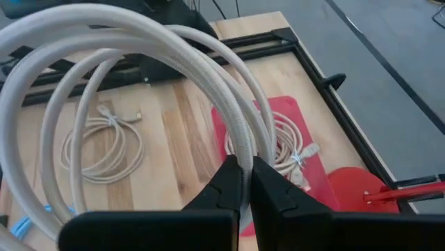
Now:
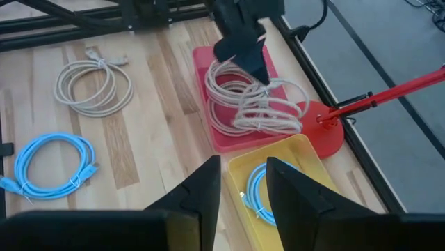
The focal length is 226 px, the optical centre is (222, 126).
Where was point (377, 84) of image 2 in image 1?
[419, 119]
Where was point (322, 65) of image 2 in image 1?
[353, 98]
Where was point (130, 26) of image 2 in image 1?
[146, 79]
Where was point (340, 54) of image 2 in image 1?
[372, 86]
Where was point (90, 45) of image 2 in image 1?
[104, 99]
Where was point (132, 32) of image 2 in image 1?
[148, 84]
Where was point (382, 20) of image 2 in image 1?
[418, 48]
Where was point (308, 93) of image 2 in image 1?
[347, 154]
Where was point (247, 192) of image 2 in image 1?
out of view
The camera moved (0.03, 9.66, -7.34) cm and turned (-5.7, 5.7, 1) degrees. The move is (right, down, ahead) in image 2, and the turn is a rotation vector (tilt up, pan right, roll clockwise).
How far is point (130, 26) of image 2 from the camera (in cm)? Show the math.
Match in image 1: (146, 79)
Lens distortion: small
Corrected for the turn = (146, 79) rotated by (5.7, -5.7, -1) degrees = (116, 54)
Shift in y = 54 − 26 = 28 px
Pixels from centre = 54 − 126 = -72 px
Depth = (focal length × move down − pixels from centre × move ahead) / shift = (226 × 9.66 − (-72) × (-7.34)) / 28 = (2183.16 − 528.48) / 28 = 1654.68 / 28 = 59.1 cm
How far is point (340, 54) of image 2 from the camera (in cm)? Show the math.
Match in image 1: (372, 86)
Lens distortion: small
Corrected for the turn = (372, 86) rotated by (5.7, -5.7, -1) degrees = (344, 63)
Shift in y = 63 − 54 = 9 px, too small to triangulate
Depth ≈ 196.8 cm
